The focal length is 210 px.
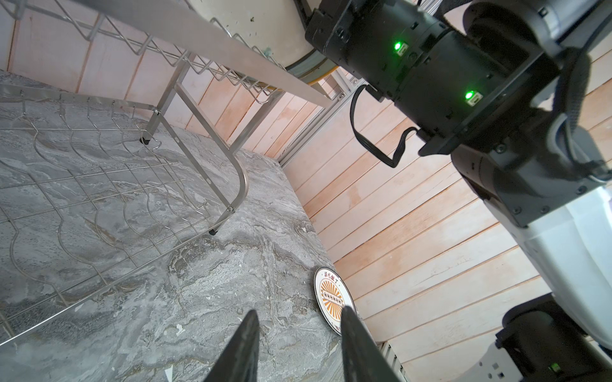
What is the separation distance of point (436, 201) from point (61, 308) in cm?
77.8

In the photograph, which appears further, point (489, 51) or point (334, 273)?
point (334, 273)

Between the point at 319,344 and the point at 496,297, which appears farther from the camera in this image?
the point at 496,297

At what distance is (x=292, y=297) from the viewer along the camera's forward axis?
49.1 cm

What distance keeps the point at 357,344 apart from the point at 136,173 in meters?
0.455

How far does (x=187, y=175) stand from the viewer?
47.3 centimetres

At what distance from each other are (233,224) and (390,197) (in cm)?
49.0

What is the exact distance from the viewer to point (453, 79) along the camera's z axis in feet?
0.418

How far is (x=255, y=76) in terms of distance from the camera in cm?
11.5

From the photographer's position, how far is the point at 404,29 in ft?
0.435

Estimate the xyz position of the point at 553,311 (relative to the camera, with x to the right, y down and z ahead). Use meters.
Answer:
(0.309, 0.132, 0.261)

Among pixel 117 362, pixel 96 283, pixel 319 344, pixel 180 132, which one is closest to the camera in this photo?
pixel 117 362

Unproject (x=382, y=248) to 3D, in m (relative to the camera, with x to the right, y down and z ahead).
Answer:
(0.266, 0.163, 0.699)

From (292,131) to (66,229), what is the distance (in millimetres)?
656

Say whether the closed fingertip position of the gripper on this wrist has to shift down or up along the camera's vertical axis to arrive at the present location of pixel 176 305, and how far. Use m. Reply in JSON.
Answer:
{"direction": "down", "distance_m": 0.102}

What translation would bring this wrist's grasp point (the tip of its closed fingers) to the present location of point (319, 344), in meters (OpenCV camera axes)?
(0.041, 0.255, 0.373)

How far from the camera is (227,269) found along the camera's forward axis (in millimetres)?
410

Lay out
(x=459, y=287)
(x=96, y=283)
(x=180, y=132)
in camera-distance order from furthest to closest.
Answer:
(x=459, y=287)
(x=180, y=132)
(x=96, y=283)

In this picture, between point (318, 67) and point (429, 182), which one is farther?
point (429, 182)

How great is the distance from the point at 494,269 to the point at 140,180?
0.840m

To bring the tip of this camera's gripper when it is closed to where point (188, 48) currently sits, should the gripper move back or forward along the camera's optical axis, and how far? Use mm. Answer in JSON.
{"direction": "back", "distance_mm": 20}

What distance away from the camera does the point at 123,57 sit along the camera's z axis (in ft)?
1.302

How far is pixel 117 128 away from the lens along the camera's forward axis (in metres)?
0.413

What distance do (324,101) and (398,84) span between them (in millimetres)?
112

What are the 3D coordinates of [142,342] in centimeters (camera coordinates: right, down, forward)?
(-19.6, 17.0, 26.4)

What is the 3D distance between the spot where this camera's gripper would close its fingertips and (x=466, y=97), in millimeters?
147

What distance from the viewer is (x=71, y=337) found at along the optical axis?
226mm
